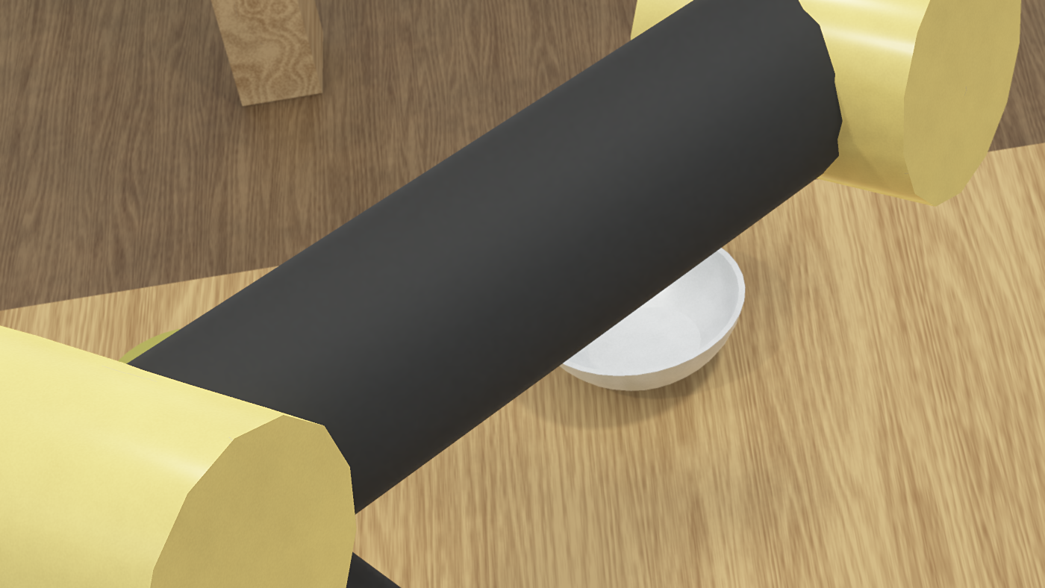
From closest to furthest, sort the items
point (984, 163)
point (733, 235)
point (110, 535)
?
point (110, 535) → point (733, 235) → point (984, 163)

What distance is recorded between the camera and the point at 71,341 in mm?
1507

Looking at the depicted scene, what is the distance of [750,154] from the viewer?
0.935 meters

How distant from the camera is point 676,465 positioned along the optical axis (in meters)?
1.360

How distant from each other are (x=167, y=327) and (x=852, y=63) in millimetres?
628

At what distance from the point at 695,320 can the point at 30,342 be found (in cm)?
65.1

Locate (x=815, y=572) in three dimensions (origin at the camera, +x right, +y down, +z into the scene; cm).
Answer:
(13.3, 12.7, 129.4)

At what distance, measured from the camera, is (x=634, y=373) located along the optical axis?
136.3cm

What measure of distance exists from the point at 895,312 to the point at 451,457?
232 millimetres

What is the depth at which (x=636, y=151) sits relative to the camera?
0.906 metres

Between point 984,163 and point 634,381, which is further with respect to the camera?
point 984,163

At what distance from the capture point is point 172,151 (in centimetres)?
266.1

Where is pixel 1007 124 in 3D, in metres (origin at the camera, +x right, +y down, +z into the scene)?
(0.422, -0.148, 2.484)

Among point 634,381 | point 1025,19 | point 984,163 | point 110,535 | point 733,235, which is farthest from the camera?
point 1025,19

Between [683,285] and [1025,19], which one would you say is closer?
[683,285]

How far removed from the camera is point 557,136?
90.2 centimetres

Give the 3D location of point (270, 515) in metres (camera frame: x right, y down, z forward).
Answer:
(-0.069, 0.061, 0.786)

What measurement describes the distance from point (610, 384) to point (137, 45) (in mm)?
1514

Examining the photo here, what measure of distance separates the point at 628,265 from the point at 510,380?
5.7cm

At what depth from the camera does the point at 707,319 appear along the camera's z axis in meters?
1.422

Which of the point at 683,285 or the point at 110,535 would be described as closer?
the point at 110,535

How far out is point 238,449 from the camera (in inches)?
30.12

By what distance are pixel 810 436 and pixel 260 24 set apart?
1.363 m
